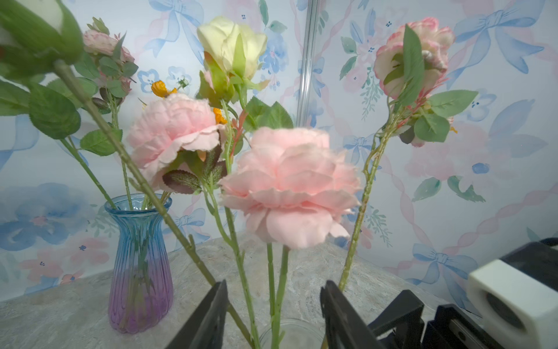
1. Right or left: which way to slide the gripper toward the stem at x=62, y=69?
Left.
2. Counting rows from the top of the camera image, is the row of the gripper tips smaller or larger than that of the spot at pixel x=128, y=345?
The row number is smaller for the gripper tips.
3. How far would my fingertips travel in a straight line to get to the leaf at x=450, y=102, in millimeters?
It's 299 millimeters.
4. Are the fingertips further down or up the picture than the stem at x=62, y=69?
The fingertips are further down in the picture.
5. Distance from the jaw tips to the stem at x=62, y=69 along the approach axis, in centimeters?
Roughly 5.3 centimeters.
